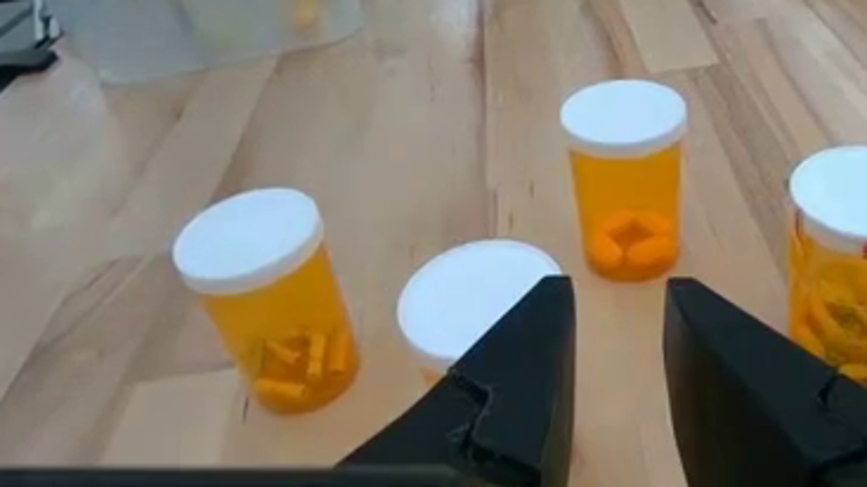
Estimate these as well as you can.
Question: how far do I still have to push forward to be even with the round white cap at 478,277
Use cm.
Answer: Approximately 8.8 cm.

Question: Please report the left/right offset of the round white cap at 478,277 from the gripper. Use cm.
Answer: Left 3.0 cm.

